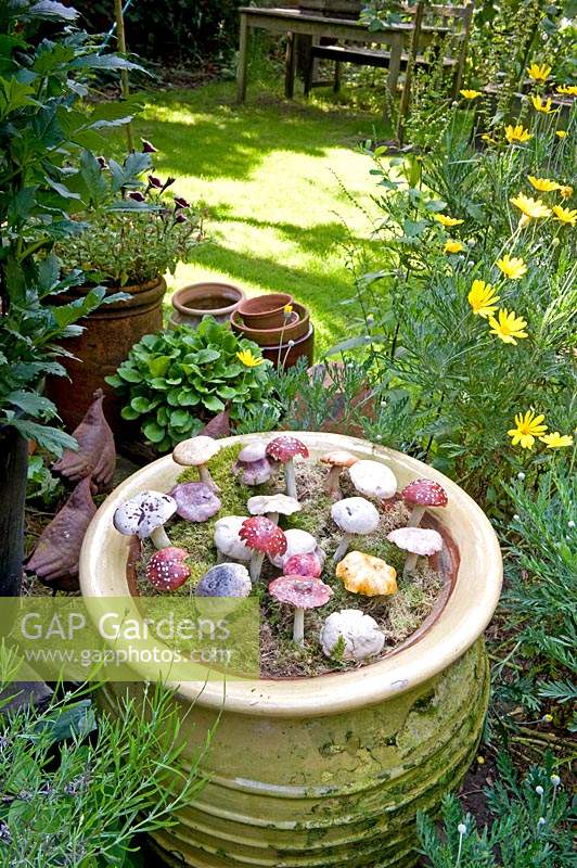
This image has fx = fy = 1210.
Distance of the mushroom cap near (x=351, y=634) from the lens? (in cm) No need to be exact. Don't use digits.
One hundred forty-seven centimetres.
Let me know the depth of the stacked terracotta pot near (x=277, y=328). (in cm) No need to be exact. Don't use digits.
Two hundred fifty-seven centimetres.
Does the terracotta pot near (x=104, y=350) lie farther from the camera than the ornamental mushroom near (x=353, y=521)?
Yep.
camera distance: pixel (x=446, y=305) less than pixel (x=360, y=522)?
Nope.
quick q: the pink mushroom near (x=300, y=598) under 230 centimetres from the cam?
Yep.
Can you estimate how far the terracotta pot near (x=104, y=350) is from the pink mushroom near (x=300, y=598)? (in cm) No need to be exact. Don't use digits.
One hundred nine centimetres.
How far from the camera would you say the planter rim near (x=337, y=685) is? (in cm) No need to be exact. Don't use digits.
One hundred thirty-nine centimetres.
